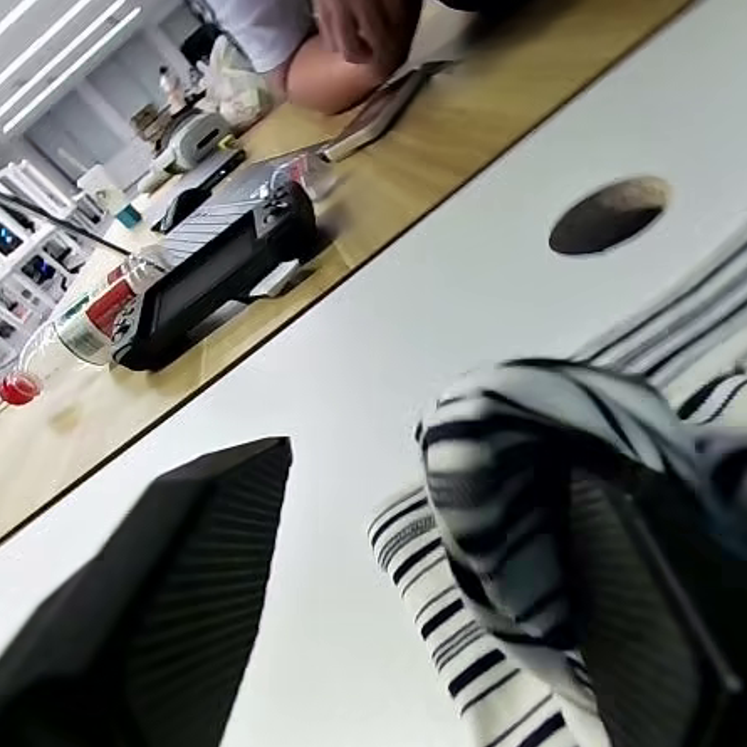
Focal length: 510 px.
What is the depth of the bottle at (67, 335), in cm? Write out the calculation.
Physical size ≈ 5.9 cm
Edges: (53, 317), (90, 365)
Size in the image = √((90 - 53)² + (365 - 317)²) = 61 px
Depth = focal length · physical size / size in the image = 510 · 5.9 / 61 = 49.3 cm
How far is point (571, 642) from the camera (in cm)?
8.6
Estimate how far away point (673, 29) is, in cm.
31.0
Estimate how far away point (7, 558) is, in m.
0.363
